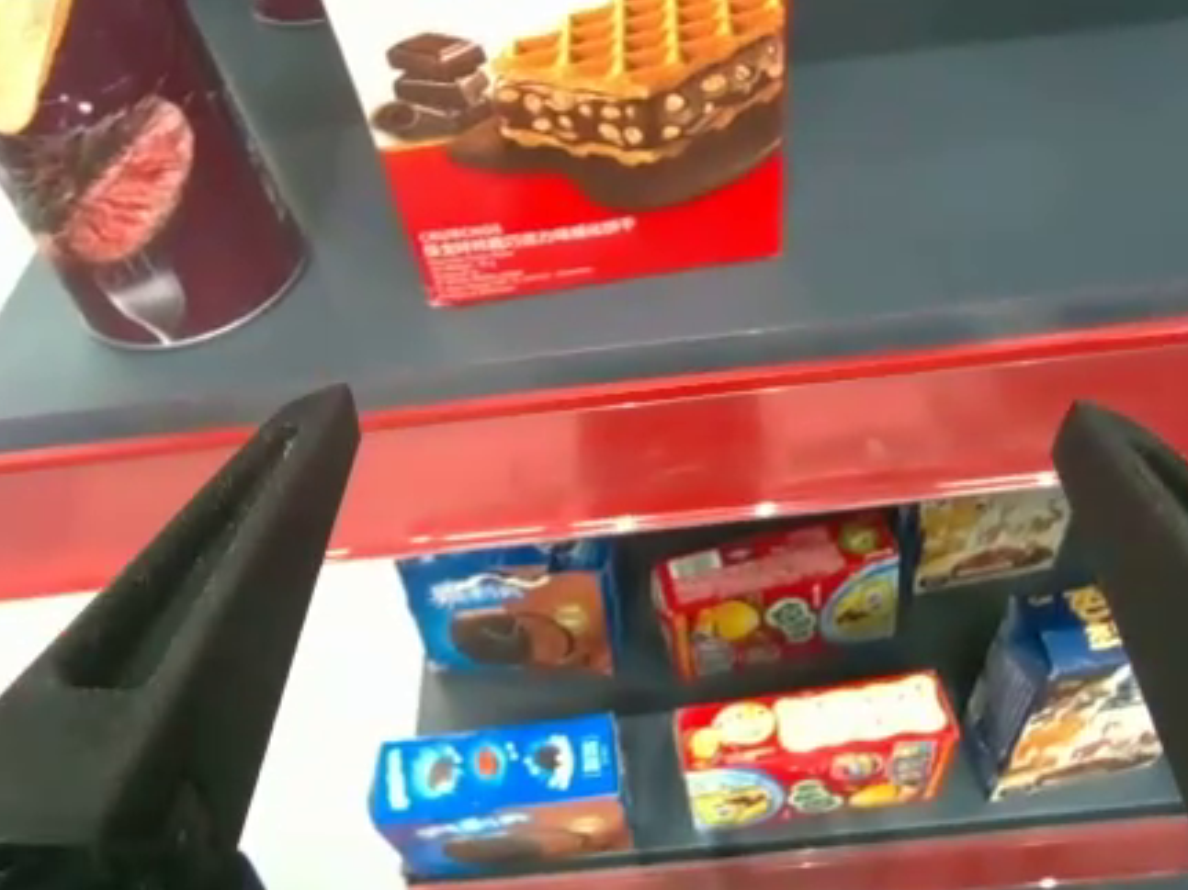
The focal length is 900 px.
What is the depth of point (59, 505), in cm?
22.4
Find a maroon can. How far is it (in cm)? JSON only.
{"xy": [62, 50], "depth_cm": 17.9}
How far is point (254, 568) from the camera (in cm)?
9.4
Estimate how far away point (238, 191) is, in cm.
22.1
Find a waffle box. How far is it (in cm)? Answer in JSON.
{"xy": [569, 89], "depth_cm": 19.0}
